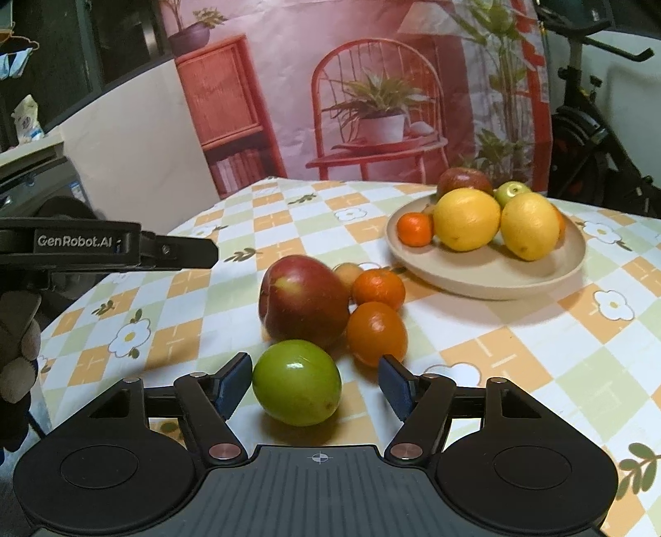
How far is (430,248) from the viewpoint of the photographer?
0.913ft

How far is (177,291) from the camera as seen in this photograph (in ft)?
1.085

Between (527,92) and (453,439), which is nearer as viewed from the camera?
(453,439)

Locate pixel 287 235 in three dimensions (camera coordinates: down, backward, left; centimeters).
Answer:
(-6.7, -38.2, 3.5)

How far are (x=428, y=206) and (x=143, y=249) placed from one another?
0.277 m

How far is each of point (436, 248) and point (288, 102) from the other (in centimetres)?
69.9

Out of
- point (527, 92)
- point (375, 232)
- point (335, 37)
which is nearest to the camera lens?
point (375, 232)

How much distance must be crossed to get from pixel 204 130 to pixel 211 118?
4.0 cm

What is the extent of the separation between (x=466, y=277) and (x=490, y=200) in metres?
0.072

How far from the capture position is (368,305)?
18.9 centimetres

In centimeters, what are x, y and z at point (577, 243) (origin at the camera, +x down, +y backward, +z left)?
(-4.1, -20.2, -23.6)

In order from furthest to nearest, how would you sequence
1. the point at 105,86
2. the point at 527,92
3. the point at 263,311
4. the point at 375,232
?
the point at 105,86 → the point at 527,92 → the point at 375,232 → the point at 263,311

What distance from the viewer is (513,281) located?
212mm

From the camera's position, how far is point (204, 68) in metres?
0.649

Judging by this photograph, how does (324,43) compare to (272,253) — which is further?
(324,43)

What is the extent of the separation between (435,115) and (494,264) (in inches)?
31.55

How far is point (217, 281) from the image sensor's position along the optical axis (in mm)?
325

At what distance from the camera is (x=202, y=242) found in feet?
0.555

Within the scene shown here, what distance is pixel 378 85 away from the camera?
2.432 ft

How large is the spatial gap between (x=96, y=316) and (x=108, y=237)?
0.308m

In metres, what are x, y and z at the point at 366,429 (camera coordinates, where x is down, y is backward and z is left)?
(0.076, -0.154, -0.027)

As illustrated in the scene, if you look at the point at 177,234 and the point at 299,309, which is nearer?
the point at 299,309

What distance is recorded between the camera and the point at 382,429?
5.98 inches
